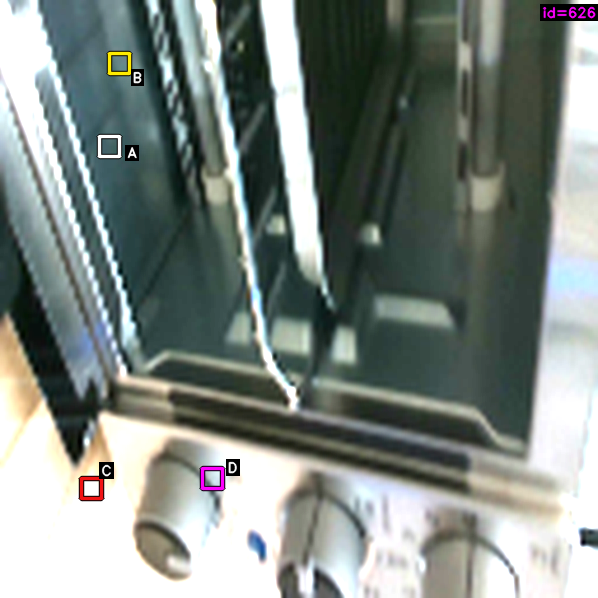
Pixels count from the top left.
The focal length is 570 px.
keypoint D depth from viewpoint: 0.25 m
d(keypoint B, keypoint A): 0.03 m
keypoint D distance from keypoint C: 0.07 m
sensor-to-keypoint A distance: 0.25 m
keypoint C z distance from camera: 0.28 m
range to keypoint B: 0.26 m
